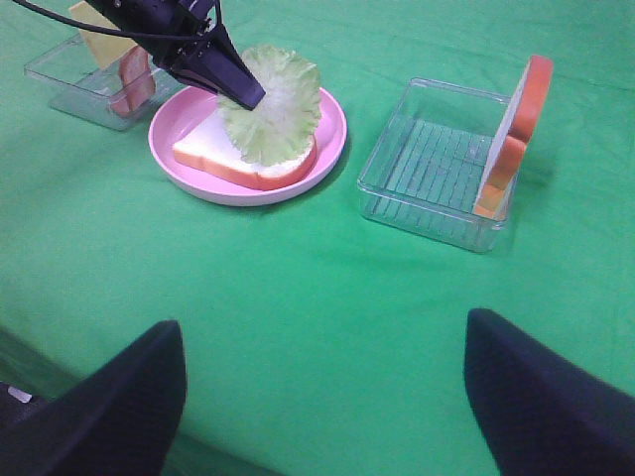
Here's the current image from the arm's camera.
Work out how far point (393, 132) is from point (611, 341).
(a) 150.9 centimeters
(b) 49.9 centimeters
(c) 28.7 centimeters
(d) 86.8 centimeters
Answer: (c) 28.7 centimeters
Estimate the distance from the camera to point (317, 24).
(a) 33.3 centimeters
(b) 72.6 centimeters
Answer: (b) 72.6 centimeters
Tell me the distance between the camera and point (614, 262).
(a) 44.2 centimeters
(b) 20.8 centimeters
Answer: (a) 44.2 centimeters
